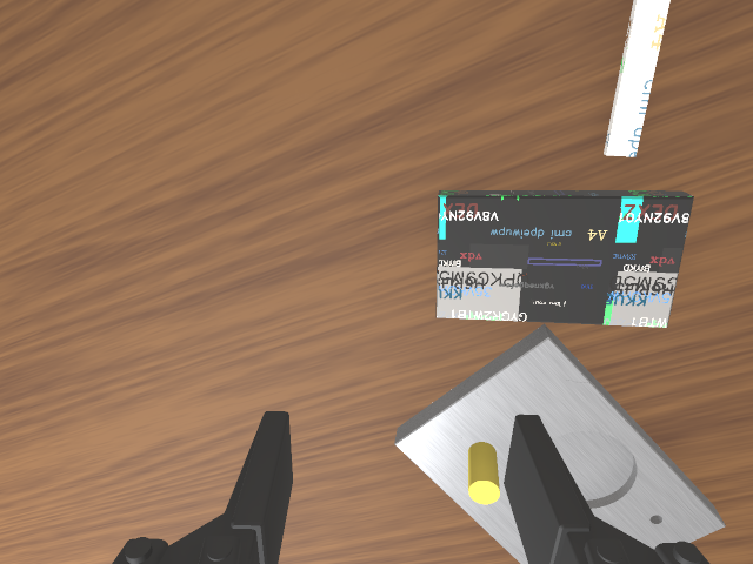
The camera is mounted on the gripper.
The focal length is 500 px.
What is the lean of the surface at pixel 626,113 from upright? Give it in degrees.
90
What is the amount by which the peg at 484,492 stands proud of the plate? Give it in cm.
2.3
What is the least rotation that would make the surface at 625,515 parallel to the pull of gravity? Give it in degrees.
90
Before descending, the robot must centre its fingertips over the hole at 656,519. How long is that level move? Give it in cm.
13.5
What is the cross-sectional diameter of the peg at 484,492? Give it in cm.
1.2
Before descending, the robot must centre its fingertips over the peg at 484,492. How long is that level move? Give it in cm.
6.5
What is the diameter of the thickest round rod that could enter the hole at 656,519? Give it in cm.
0.5
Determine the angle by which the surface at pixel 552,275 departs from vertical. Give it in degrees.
90
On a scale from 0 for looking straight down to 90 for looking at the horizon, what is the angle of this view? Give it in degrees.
23
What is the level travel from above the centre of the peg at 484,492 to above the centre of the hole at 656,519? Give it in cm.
8.1
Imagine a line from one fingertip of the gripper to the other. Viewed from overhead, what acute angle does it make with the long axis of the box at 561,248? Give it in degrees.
3
